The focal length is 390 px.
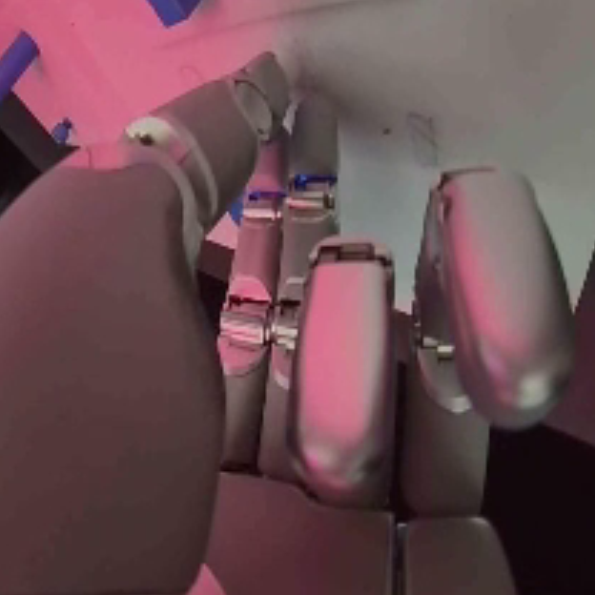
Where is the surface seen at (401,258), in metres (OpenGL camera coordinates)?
(0.050, 0.014, -0.183)

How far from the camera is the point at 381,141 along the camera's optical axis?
0.13 meters

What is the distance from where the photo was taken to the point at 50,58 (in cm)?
17.9

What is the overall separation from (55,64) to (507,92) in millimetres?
231

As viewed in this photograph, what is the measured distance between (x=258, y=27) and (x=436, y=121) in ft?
0.21

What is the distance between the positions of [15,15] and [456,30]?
0.750 feet

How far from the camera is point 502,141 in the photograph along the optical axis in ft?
0.35

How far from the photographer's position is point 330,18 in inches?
4.05

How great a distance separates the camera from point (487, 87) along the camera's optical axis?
0.318ft

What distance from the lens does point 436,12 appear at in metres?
0.09

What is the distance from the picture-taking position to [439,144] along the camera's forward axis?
122mm

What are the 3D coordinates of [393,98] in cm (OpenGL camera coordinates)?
(3.2, 4.9, -11.6)

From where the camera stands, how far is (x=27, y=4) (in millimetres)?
149

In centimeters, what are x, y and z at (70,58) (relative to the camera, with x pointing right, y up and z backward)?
(-12.6, 11.1, -17.5)

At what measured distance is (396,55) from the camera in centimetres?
10.4

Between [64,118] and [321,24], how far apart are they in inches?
9.16
